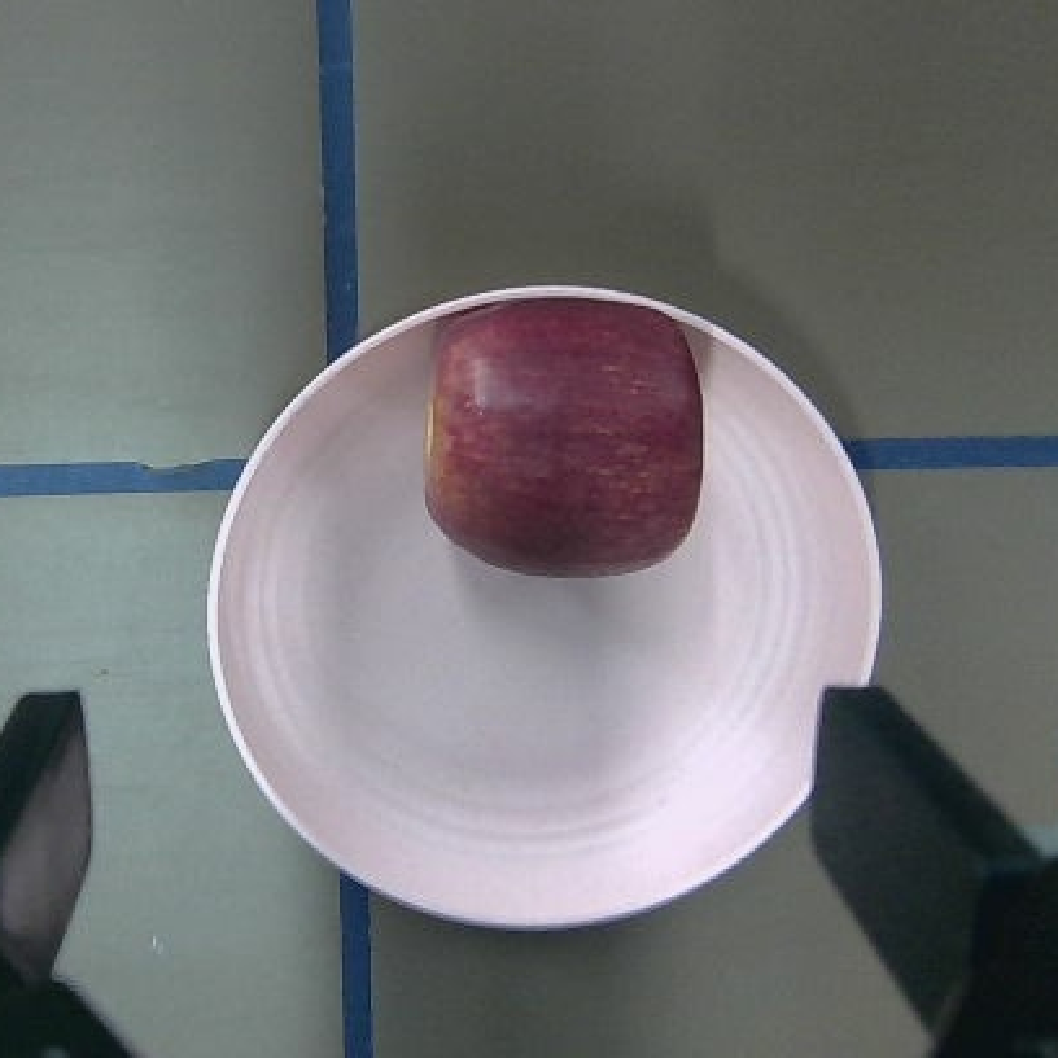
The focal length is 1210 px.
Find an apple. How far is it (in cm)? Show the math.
Location: (566, 398)
Endpoints: (564, 299), (564, 576)
Apparent span = 576 - 299 = 277 px
True span ≈ 7.1 cm
Distance = focal length * true span / apparent span = 1210 * 7.1 / 277 = 31.0 cm
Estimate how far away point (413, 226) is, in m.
0.360
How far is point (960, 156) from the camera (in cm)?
35.6
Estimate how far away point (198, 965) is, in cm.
41.1
